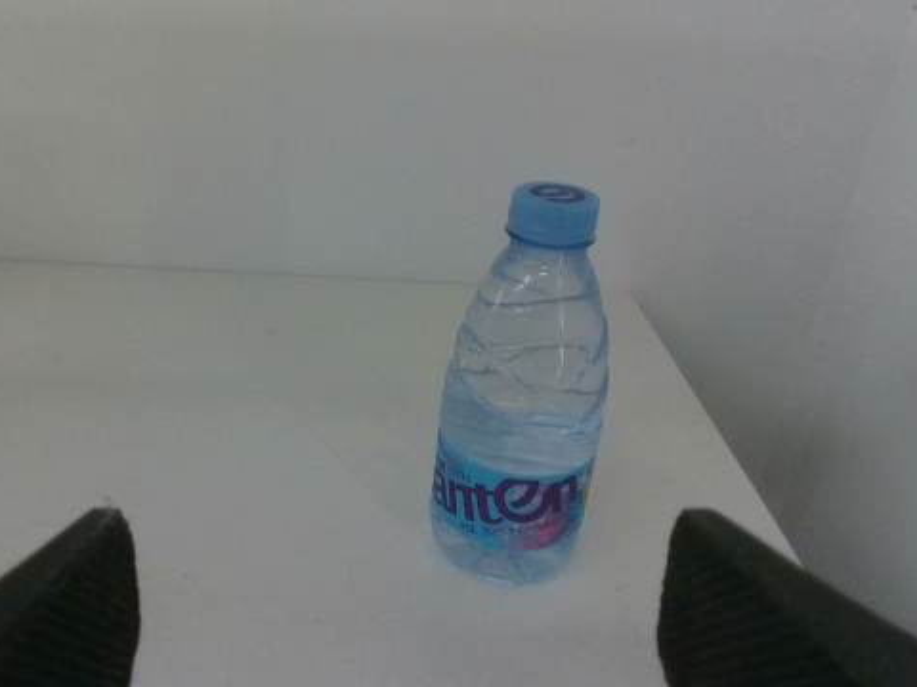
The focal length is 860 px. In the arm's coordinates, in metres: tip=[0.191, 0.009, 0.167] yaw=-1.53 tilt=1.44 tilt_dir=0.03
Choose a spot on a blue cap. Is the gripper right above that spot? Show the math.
Blue cap: pixel (553, 210)
Spot straight below the gripper: below the image
Offset right in the image: about 0.063 m
Offset up in the image: about 0.201 m
Image right, in the arm's axes = (cos(yaw), sin(yaw)) = (cos(-1.53), sin(-1.53)) = (0.041, -0.999)
Image up, in the arm's axes = (-sin(yaw), cos(yaw)) = (0.999, 0.041)
Move = offset right * image right + offset up * image up = 0.063 * (0.041, -0.999) + 0.201 * (0.999, 0.041) = (0.203, -0.055) m
New position = tip + move = (0.191, 0.009) + (0.203, -0.055) = (0.394, -0.046) m
Length of the move = sqrt(0.203^2 + (-0.055)^2) = 0.210 m
Lined up (within 0.02 m)? 0.210 >= 0.02, so no
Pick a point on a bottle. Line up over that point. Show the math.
Bottle: pixel (528, 378)
Spot straight below the gripper: below the image
Offset right in the image: about 0.065 m
Offset up in the image: about 0.194 m
Image right, in the arm's axes = (cos(yaw), sin(yaw)) = (cos(-1.53), sin(-1.53)) = (0.041, -0.999)
Image up, in the arm's axes = (-sin(yaw), cos(yaw)) = (0.999, 0.041)
Move = offset right * image right + offset up * image up = 0.065 * (0.041, -0.999) + 0.194 * (0.999, 0.041) = (0.196, -0.057) m
New position = tip + move = (0.191, 0.009) + (0.196, -0.057) = (0.387, -0.048) m
Length of the move = sqrt(0.196^2 + (-0.057)^2) = 0.204 m
Lined up before moving (within 0.02 m)? 0.204 >= 0.02, so no
